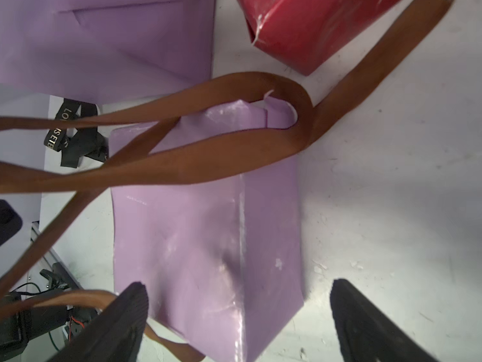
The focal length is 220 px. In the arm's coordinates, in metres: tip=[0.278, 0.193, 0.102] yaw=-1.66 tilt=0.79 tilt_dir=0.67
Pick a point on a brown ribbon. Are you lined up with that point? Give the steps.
Brown ribbon: pixel (228, 155)
Going straight down, the gripper lands at: (269, 270)
Error right in the image ≈ -0.002 m
Error up in the image ≈ 0.056 m
Image right, in the arm's axes = (cos(yaw), sin(yaw)) = (cos(-1.66), sin(-1.66)) = (-0.089, -0.996)
Image up, in the arm's axes = (-sin(yaw), cos(yaw)) = (0.996, -0.089)
Move = error right × image right + error up × image up = -0.002 × (-0.089, -0.996) + 0.056 × (0.996, -0.089) = (0.056, -0.003) m
Target = tip + move = (0.278, 0.193) + (0.056, -0.003) = (0.334, 0.190) m
Distance to move = √(0.056² + (-0.003)²) = 0.056 m
Lined up (within 0.02 m)? 0.056 ≥ 0.02, so no
